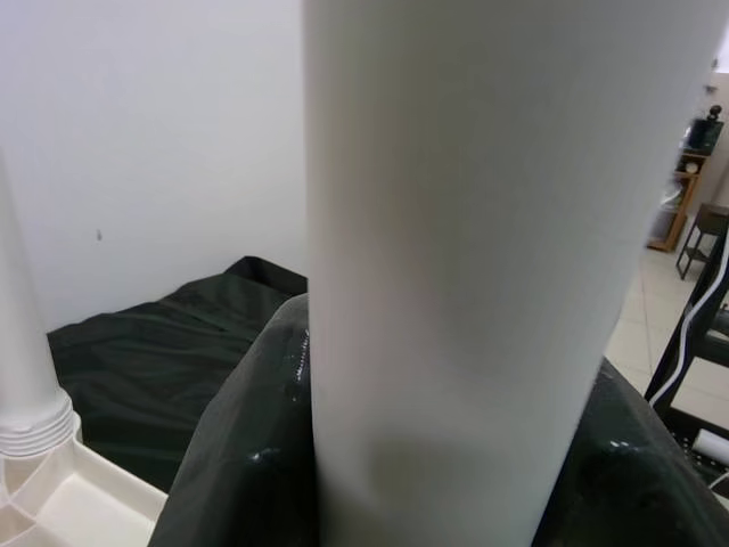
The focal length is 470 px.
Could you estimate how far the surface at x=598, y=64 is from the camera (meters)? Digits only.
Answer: 0.042
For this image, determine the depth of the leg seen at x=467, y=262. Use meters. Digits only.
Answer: 0.051
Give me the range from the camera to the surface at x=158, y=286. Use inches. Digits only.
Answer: 23.9
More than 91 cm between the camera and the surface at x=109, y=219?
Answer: No
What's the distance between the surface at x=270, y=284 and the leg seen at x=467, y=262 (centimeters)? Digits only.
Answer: 71.7
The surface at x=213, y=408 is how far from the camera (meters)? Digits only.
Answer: 0.062
